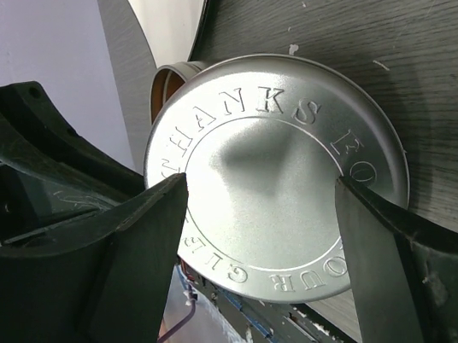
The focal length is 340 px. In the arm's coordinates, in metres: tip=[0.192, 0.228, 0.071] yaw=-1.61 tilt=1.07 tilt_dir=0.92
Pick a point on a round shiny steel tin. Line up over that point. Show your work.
Round shiny steel tin: at (263, 130)
Spot straight below the gripper: (276, 177)
Error right in the picture ≈ -0.007 m
Error up in the picture ≈ 0.021 m
Picture right, in the arm's axes = (cos(yaw), sin(yaw)) = (cos(-1.61), sin(-1.61)) = (-0.039, -0.999)
Picture up, in the arm's axes = (-sin(yaw), cos(yaw)) = (0.999, -0.039)
Move = error right × picture right + error up × picture up = -0.007 × (-0.039, -0.999) + 0.021 × (0.999, -0.039) = (0.021, 0.006) m
Target = tip + move = (0.192, 0.228) + (0.021, 0.006) = (0.213, 0.234) m
Length of the move = √(0.021² + 0.006²) = 0.022 m
Lined up already (within 0.02 m)? 0.022 ≥ 0.02, so no
